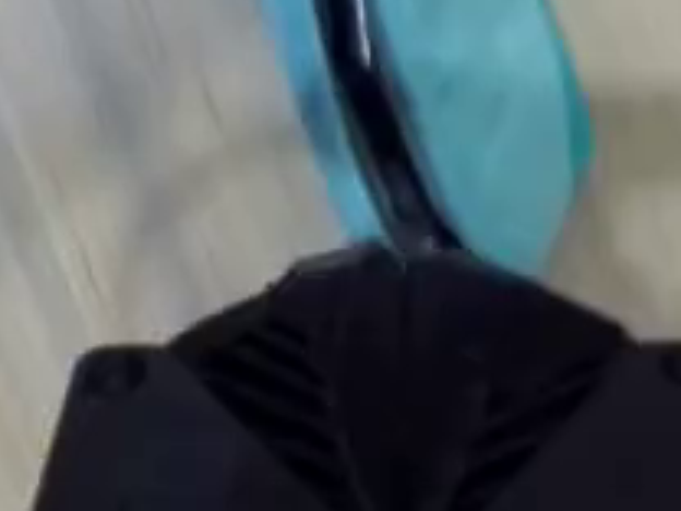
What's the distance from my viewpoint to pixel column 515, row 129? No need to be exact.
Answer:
34 centimetres
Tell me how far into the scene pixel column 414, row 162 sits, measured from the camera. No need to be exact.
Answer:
33 centimetres
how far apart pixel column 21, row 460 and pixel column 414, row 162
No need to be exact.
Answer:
21 centimetres
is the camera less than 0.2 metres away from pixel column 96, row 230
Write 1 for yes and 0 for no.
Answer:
0
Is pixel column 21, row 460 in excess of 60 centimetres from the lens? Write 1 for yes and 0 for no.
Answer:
0
